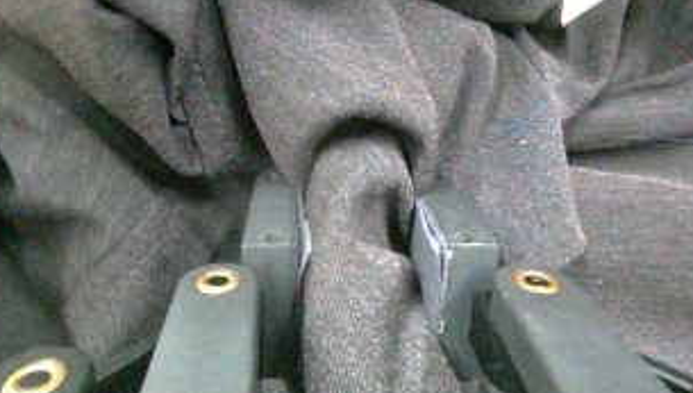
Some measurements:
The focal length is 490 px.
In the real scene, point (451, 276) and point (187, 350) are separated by 4.1 cm, point to point.
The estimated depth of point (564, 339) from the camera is 6.5 cm.
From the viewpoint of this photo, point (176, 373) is 5.5 cm away.
